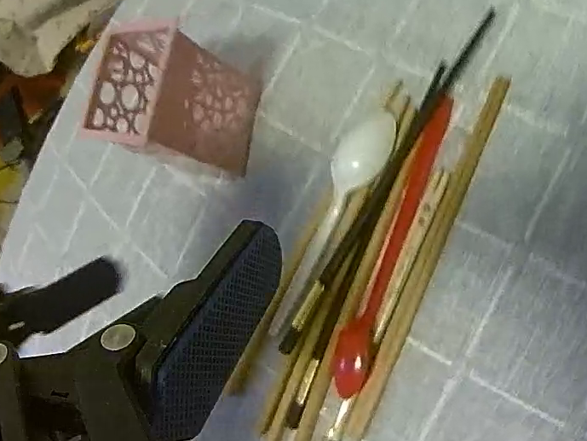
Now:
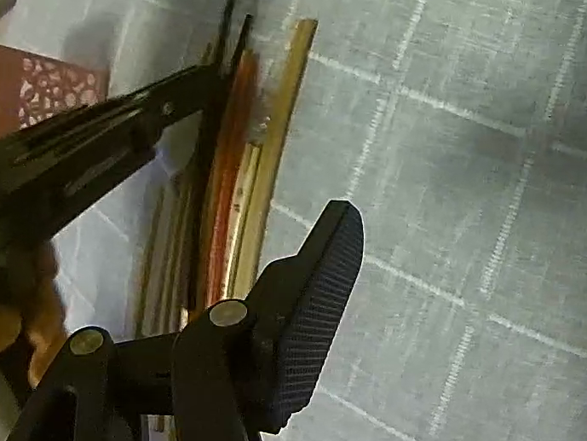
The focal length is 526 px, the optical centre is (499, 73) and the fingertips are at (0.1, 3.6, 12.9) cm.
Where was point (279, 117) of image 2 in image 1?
[472, 151]
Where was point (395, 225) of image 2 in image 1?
[573, 242]
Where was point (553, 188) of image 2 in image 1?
out of view
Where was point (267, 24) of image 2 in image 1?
[460, 74]
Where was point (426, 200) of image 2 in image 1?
out of view
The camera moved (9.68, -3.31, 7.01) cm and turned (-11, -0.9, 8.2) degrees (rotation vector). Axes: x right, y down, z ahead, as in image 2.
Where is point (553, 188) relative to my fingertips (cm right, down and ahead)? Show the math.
Match in image 1: out of view, so can't triangulate
Estimated depth ≈ 19.9 cm
Right of the camera = (x - centre x) · depth / focal length = (553 - 499) · 19.9 / 526 = 2.0 cm
Down from the camera = (y - centre y) · depth / focal length = (188 - 73) · 19.9 / 526 = 4.4 cm
Offset = (right, down, depth) - fingertips = (2.0, 4.4, 19.9) - (0.1, 3.6, 12.9) = (1.9, 0.8, 7.0) cm
If I closed now, would that point be between the fingertips? no
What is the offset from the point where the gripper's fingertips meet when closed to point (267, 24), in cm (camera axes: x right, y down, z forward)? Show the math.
Match in image 1: (460, 74)
Lens distortion: too large to triangulate
Estimated depth ≈ 25.3 cm
Right of the camera ≈ -12.1 cm
Down from the camera ≈ -2.5 cm
Offset = (right, down, depth) - fingertips = (-12.1, -2.5, 25.3) - (0.1, 3.6, 12.9) = (-12.2, -6.1, 12.4) cm
If I closed now, would that point be between the fingertips? no
